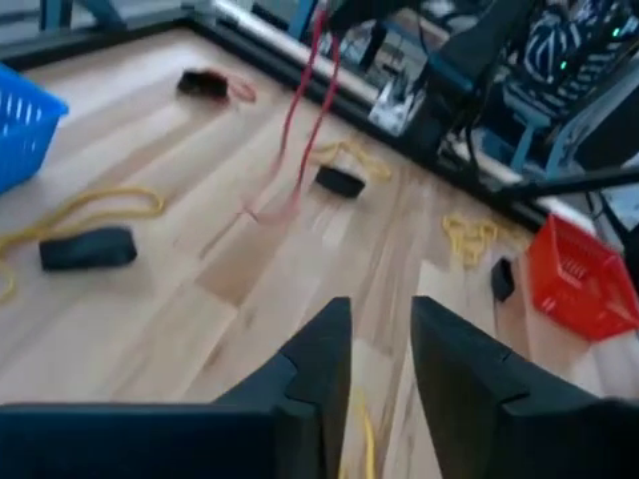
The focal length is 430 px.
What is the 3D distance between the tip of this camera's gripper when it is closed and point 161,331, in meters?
0.208

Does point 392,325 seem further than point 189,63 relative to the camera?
No

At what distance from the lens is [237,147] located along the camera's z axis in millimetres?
455

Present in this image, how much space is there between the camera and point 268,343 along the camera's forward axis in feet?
0.988

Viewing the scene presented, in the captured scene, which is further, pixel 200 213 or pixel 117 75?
pixel 117 75

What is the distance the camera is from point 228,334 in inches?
11.57

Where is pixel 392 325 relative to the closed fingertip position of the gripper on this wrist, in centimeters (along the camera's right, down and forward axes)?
(4.5, 5.3, 25.5)

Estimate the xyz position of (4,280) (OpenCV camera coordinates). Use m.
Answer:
(-0.183, 0.024, 0.260)

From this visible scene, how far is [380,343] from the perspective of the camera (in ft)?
1.122

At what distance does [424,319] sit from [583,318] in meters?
0.458

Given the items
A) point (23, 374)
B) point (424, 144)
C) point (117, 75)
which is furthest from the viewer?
point (424, 144)

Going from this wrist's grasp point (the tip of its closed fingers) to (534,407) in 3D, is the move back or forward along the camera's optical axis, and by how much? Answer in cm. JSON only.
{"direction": "back", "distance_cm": 5.5}

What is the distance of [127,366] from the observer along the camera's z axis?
0.253m

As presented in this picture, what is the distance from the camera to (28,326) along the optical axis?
24.7 centimetres

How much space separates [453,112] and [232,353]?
435 millimetres

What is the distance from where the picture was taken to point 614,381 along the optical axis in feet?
1.432

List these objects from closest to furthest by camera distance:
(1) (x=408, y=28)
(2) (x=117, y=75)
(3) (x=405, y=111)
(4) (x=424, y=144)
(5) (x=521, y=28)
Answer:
(2) (x=117, y=75)
(5) (x=521, y=28)
(4) (x=424, y=144)
(3) (x=405, y=111)
(1) (x=408, y=28)

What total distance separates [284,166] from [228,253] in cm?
15.3

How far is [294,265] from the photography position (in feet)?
1.201

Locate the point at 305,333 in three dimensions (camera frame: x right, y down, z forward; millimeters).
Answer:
(-3, 18, 82)

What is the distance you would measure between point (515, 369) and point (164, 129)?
0.421 m

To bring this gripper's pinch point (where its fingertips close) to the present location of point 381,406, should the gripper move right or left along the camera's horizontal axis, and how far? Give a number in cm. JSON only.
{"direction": "right", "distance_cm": 2.7}

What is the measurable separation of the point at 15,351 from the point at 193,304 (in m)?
0.100

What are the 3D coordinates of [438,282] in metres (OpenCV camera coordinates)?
(0.122, 0.044, 0.432)

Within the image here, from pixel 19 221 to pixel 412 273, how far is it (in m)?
0.321

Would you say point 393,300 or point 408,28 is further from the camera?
point 408,28

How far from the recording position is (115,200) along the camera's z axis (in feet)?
1.104
